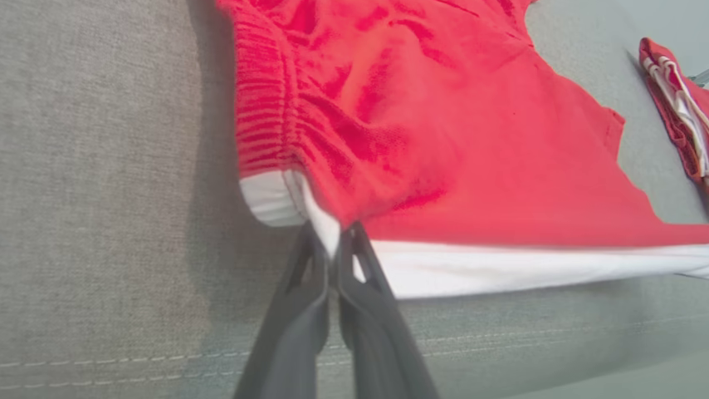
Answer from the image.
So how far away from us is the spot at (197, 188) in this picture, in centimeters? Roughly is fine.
14
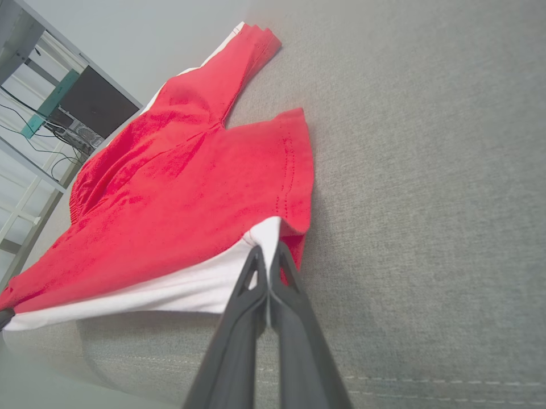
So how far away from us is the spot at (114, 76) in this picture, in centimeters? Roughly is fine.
87
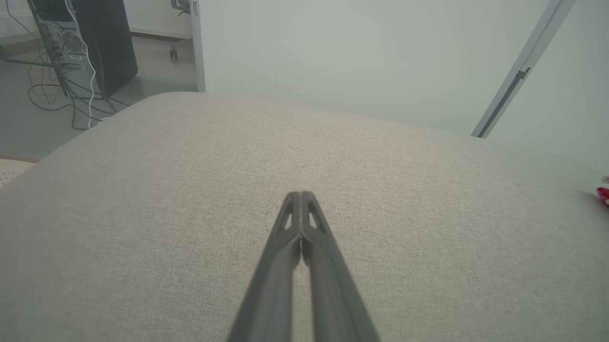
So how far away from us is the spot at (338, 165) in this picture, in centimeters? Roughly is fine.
32
